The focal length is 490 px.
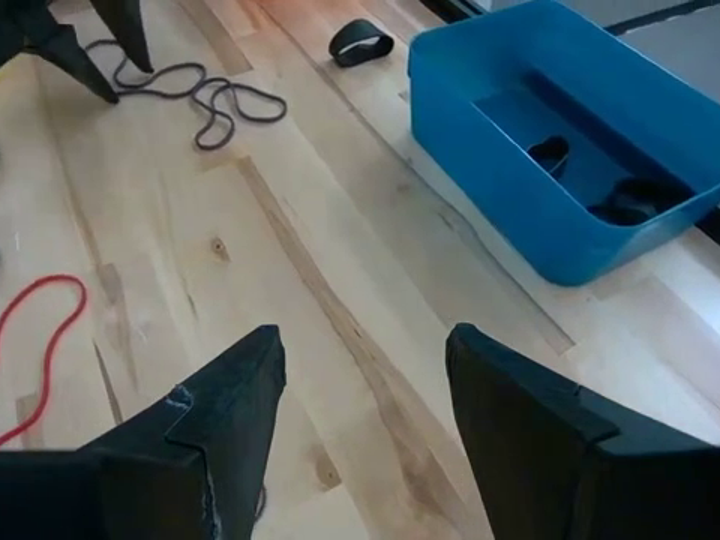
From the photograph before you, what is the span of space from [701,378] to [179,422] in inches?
11.29

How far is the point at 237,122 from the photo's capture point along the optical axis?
14.27 inches

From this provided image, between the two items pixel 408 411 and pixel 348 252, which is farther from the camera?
pixel 348 252

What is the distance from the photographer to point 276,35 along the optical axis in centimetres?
43.0

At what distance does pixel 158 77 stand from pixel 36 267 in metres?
0.195

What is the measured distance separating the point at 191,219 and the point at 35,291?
9.9cm

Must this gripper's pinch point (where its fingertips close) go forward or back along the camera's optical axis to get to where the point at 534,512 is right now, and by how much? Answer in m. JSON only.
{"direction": "back", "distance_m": 0.035}

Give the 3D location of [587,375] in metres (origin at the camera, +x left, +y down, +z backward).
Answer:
(-0.117, 0.055, -0.262)

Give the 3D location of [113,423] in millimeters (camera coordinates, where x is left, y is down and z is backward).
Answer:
(122, 76, -233)

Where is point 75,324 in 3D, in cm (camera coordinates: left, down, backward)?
(15.9, 3.1, -26.1)

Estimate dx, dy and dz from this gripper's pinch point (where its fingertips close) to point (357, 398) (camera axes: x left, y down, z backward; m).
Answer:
(0.004, 0.047, -0.138)

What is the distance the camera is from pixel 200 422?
63mm

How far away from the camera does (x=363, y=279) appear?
288mm

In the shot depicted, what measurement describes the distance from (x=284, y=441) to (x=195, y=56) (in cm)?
33.6

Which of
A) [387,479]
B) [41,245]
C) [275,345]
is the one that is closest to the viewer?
[275,345]

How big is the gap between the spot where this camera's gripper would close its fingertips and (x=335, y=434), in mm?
142

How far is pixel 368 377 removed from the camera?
25.4cm

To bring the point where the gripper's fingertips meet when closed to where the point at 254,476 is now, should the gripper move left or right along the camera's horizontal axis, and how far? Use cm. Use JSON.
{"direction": "left", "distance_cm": 2.1}

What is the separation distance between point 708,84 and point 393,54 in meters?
1.942

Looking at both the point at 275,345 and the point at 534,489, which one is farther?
the point at 275,345

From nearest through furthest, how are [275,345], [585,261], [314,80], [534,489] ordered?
[534,489], [275,345], [585,261], [314,80]

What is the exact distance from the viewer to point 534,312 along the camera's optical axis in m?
0.282

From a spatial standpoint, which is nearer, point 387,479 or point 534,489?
point 534,489

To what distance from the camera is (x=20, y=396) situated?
23.7 cm

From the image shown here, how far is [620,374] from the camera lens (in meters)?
0.263

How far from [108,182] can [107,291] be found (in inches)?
3.57

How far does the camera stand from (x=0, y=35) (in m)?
0.276
